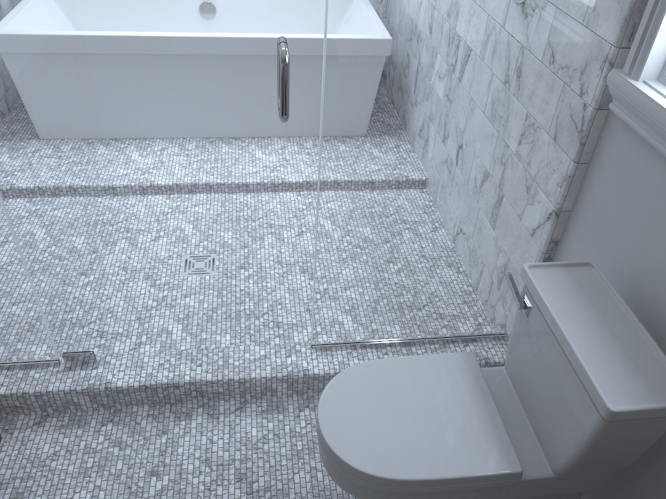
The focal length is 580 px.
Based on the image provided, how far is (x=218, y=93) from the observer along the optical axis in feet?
13.9

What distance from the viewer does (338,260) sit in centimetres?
381

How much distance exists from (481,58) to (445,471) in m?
3.54

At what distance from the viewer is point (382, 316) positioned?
3799 millimetres

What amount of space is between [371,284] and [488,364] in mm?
1860

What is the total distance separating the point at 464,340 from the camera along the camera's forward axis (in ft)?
6.79

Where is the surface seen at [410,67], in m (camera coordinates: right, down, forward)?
(0.65, -1.51, 4.79)

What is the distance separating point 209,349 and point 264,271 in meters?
0.60

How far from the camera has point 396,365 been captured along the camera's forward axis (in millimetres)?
1507

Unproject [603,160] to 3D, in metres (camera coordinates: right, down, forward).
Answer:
(0.73, -0.24, 1.55)

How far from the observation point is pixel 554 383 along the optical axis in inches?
52.2

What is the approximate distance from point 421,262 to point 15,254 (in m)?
2.64

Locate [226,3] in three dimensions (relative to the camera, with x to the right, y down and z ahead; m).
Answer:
(-0.88, -2.04, 4.78)

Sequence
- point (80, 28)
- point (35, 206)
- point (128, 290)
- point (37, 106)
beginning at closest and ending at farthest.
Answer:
point (128, 290), point (35, 206), point (37, 106), point (80, 28)

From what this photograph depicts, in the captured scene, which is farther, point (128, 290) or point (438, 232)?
point (438, 232)

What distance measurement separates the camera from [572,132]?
3.89m

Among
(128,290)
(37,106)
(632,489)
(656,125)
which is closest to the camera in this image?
(656,125)

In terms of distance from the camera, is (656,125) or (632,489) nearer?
(656,125)

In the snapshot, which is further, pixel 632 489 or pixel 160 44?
pixel 160 44

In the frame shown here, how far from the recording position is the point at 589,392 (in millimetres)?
1165

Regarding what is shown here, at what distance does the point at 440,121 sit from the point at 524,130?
68 cm

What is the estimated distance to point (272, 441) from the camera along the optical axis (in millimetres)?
1830

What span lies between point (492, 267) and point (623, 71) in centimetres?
282
